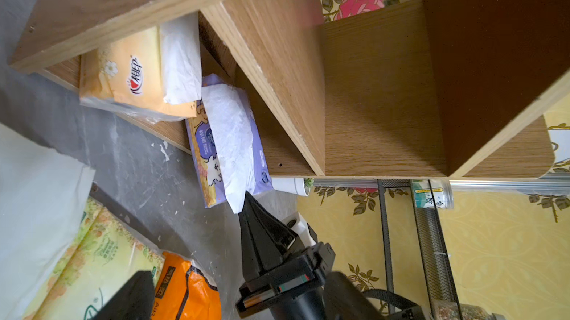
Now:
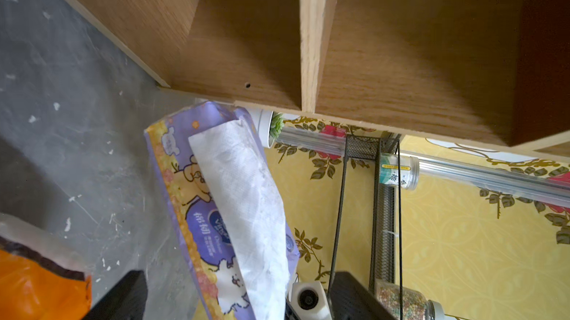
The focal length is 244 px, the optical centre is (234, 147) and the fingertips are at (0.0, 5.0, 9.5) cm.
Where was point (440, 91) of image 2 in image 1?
[398, 149]
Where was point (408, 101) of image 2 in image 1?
[380, 158]
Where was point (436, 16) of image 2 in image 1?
[386, 103]
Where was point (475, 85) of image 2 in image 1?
[419, 141]
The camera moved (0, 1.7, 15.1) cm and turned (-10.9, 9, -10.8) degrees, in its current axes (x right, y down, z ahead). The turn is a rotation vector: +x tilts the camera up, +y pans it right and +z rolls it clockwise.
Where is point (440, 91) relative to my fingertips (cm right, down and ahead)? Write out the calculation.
Same point in image 1: (398, 149)
Lens distortion: small
Corrected for the turn = (398, 149) rotated by (10.9, -9, 10.8) degrees = (349, 129)
Shift in x = 349 - 440 = -91 px
Pixels from centre = 349 - 234 = 115 px
Depth = (focal length * move right - pixels from centre * move ahead) / shift = (244 * 0 - 115 * 15.1) / (-91) = (0 - 1736.5) / (-91) = -1736.5 / (-91) = 19.1 cm
Right of the camera ≈ 16.2 cm
Down from the camera ≈ -4.1 cm
From the fingertips = (right, down, depth) - fingertips = (16.2, -4.1, 19.1) - (0.0, 5.0, 9.5) = (16.2, -9.1, 9.6) cm
Is that point where the fingertips would close? no
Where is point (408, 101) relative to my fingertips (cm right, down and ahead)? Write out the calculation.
Same point in image 1: (380, 158)
Lens distortion: small
Corrected for the turn = (380, 158) rotated by (10.9, -9, 10.8) degrees = (332, 134)
Shift in x = 332 - 408 = -76 px
Pixels from centre = 332 - 234 = 98 px
Depth = (focal length * move right - pixels from centre * move ahead) / shift = (244 * 0 - 98 * 15.1) / (-76) = (0 - 1479.8) / (-76) = -1479.8 / (-76) = 19.5 cm
Right of the camera ≈ 13.9 cm
Down from the camera ≈ -3.5 cm
From the fingertips = (right, down, depth) - fingertips = (13.9, -3.5, 19.5) - (0.0, 5.0, 9.5) = (13.9, -8.5, 10.0) cm
Is that point where the fingertips would close? no
